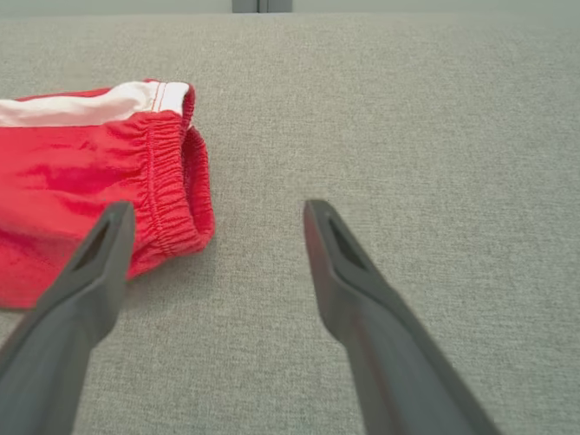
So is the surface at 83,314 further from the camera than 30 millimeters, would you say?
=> yes
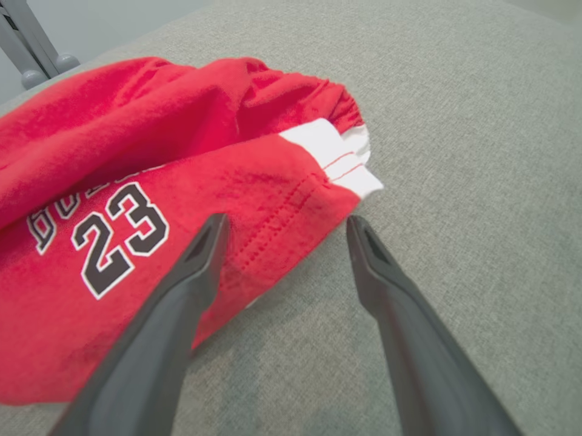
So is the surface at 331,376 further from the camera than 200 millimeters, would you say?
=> no
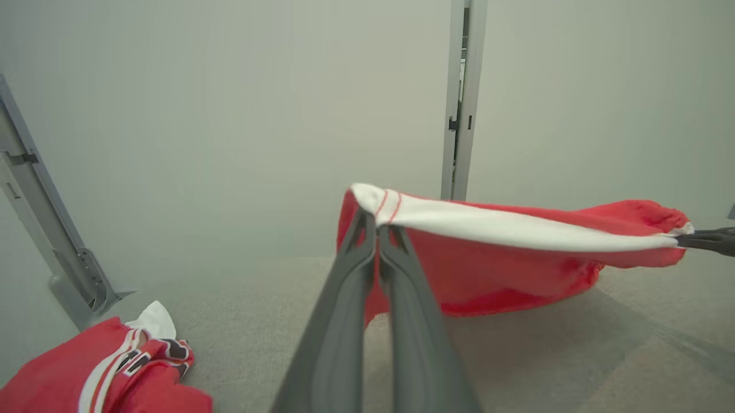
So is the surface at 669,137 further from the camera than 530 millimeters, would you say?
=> yes
